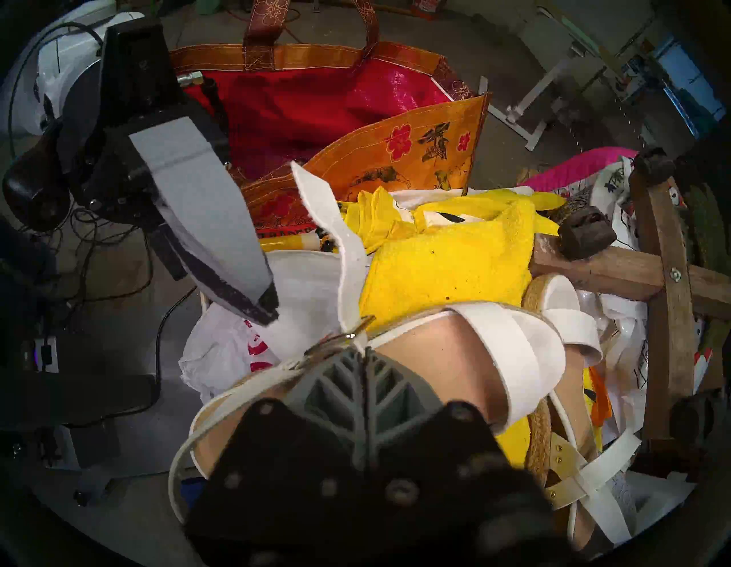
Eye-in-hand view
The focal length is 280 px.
camera-to-twin sandal @ [568, 325] distance ... 220 millimeters
camera-to-point at [120, 458] distance ... 691 millimeters
camera-to-point at [304, 225] distance ... 281 millimeters
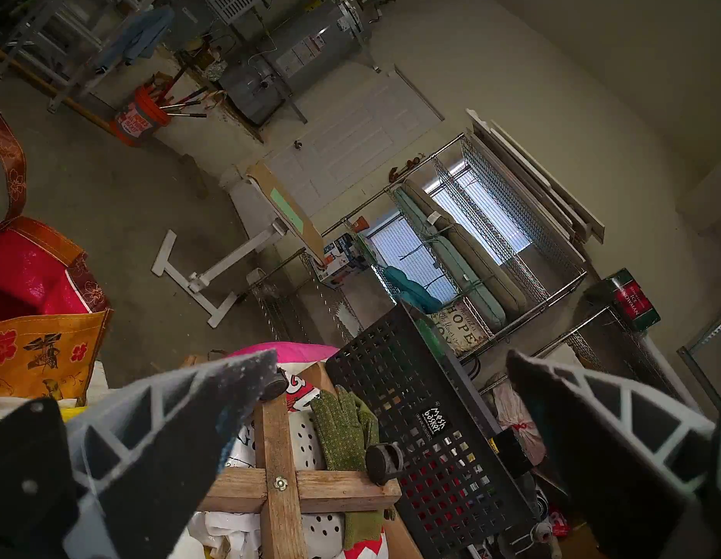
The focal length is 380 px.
camera-to-wooden caster cross @ [284, 486] distance ... 435 millimeters
camera-to-point at [267, 252] distance ... 3173 millimeters
camera-to-point at [286, 546] distance ... 379 millimeters
